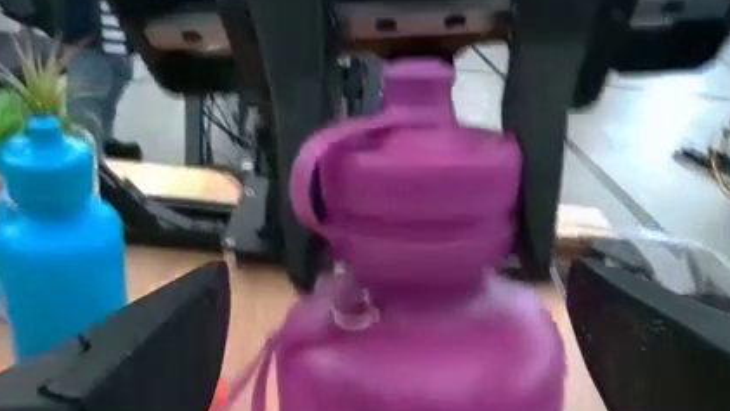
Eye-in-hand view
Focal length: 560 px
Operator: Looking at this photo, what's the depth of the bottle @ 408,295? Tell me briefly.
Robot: Measured from the camera, the bottle @ 408,295 is 128 mm away.
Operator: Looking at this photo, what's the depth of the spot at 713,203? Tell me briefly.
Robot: Measured from the camera, the spot at 713,203 is 2949 mm away.
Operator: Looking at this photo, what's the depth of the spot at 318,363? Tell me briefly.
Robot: Measured from the camera, the spot at 318,363 is 130 mm away.
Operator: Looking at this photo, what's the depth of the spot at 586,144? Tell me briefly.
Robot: Measured from the camera, the spot at 586,144 is 3480 mm away.
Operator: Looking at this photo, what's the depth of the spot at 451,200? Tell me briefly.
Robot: Measured from the camera, the spot at 451,200 is 117 mm away.
